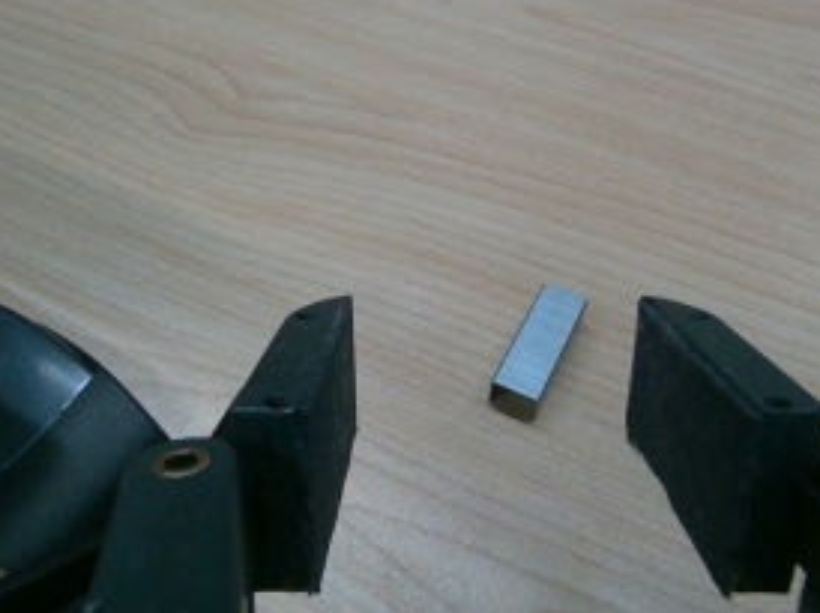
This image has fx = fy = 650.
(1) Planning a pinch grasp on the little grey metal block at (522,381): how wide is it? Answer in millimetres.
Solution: 12
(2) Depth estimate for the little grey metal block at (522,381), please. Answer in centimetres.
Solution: 15.9
